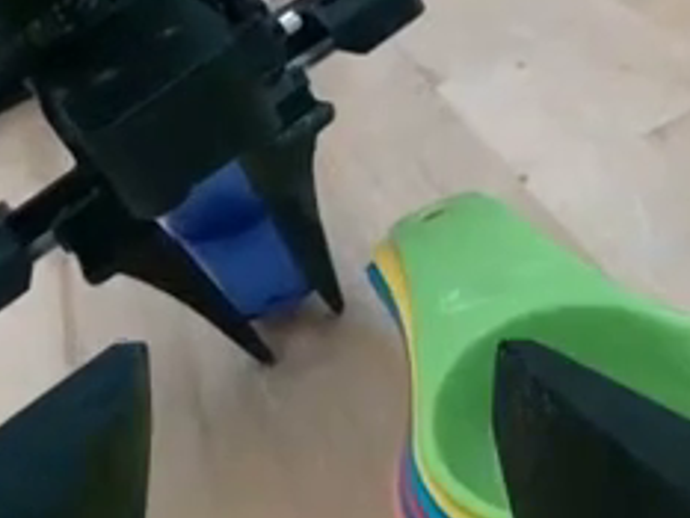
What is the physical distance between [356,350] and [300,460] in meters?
0.045

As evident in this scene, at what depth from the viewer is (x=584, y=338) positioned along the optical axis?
0.219 meters

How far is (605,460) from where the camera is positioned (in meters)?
0.084

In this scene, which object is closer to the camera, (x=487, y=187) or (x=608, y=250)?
(x=608, y=250)

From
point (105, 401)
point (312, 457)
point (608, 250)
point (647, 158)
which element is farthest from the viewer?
point (647, 158)

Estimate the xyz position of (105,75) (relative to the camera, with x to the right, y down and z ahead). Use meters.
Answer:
(-0.065, -0.050, 0.253)

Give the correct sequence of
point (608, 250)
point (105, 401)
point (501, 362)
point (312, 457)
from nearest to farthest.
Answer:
1. point (105, 401)
2. point (501, 362)
3. point (312, 457)
4. point (608, 250)

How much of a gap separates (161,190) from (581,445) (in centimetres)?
18.3

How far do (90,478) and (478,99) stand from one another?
1.188ft

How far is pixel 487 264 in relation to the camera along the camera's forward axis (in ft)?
0.788

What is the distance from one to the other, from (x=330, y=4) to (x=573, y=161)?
0.369ft

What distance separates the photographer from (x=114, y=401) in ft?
0.285

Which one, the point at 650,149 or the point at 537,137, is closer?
the point at 650,149

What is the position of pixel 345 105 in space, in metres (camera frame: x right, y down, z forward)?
(-0.001, -0.073, 0.453)

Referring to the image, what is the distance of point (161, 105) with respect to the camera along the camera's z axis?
0.246m

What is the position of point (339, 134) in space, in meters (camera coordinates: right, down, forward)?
(-0.004, -0.056, 0.434)

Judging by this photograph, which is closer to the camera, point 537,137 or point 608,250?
point 608,250

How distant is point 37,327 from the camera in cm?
39.8

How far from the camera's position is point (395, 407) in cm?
30.3

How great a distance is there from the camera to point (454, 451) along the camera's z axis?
0.202 m

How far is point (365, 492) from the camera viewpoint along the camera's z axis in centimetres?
28.2

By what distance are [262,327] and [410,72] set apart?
166 millimetres

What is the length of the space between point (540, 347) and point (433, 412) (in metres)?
0.102
